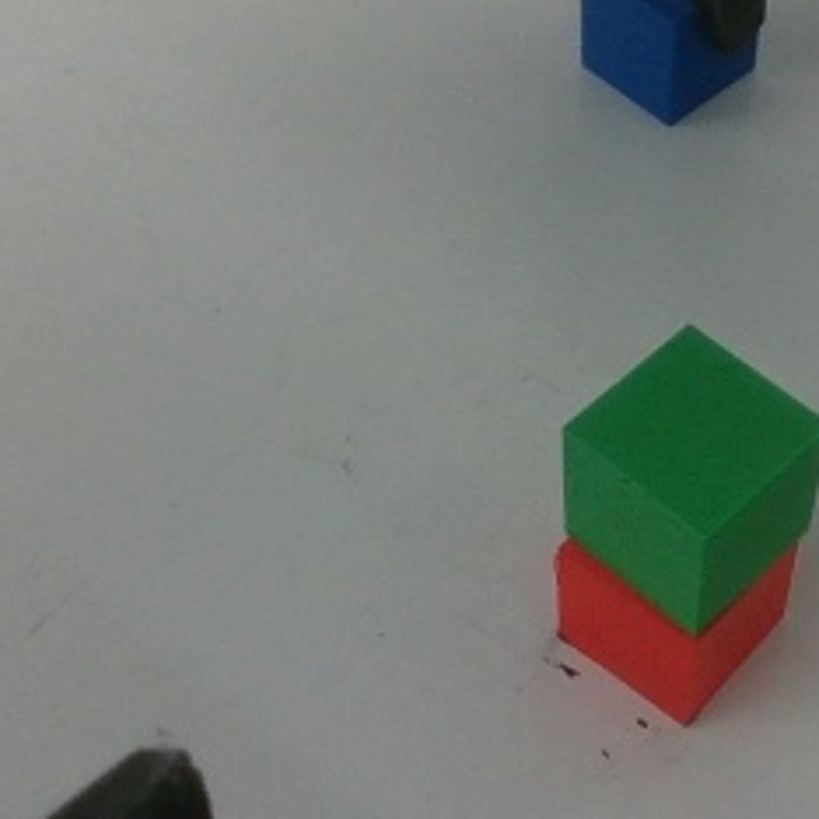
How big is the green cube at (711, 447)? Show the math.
Actual span: about 6.4 cm
Edge pixels: (613, 566), (765, 383)
Span in the image = sqrt((765 - 613)^2 + (566 - 383)^2) = 238 px
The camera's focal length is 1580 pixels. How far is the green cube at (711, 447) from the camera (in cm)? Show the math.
Distance from the camera = focal length * actual span / span in the image = 1580 * 6.4 / 238 = 42.5 cm
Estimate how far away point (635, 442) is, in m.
0.40
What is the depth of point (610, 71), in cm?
62.8
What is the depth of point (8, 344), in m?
0.54
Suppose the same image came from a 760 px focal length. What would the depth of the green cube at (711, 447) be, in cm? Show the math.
Distance from the camera = focal length * actual span / span in the image = 760 * 6.4 / 238 = 20.4 cm
